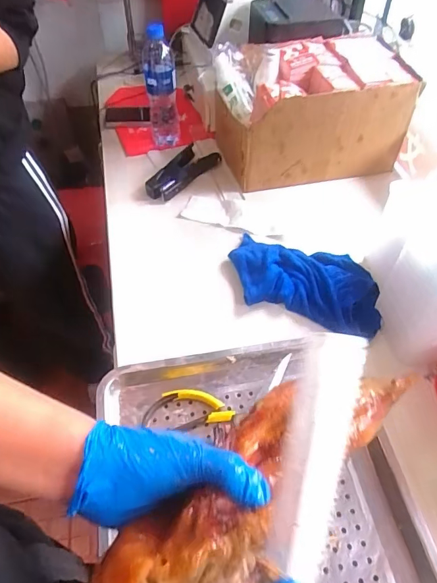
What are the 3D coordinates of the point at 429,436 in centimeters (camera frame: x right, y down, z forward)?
(27.4, 18.8, 55.1)

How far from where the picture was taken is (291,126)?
0.776 m

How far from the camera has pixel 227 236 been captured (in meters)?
0.796

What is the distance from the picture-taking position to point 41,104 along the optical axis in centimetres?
144.3

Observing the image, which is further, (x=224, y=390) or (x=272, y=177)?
(x=272, y=177)

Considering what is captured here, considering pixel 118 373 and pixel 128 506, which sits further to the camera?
pixel 118 373

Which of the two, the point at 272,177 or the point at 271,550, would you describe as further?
the point at 272,177

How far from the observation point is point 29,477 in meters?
0.290

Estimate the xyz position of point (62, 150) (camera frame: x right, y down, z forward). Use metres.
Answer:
(-0.554, -0.500, 1.540)

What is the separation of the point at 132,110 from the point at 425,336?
84.1cm

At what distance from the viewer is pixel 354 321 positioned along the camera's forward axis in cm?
67.3

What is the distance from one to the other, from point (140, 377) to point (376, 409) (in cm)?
32.4

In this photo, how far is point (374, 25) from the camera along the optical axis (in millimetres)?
910

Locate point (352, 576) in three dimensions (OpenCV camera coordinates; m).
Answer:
(0.136, 0.289, 0.426)

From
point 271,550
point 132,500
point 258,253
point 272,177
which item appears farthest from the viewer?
point 272,177

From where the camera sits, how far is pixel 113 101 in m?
1.074

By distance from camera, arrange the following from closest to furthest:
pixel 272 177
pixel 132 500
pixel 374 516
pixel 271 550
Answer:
pixel 271 550 → pixel 132 500 → pixel 374 516 → pixel 272 177

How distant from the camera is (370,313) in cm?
66.5

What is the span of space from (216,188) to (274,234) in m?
0.167

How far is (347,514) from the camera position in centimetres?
46.6

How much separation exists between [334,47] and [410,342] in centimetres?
62.2

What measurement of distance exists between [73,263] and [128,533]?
79.9 cm

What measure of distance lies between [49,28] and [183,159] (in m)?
0.831
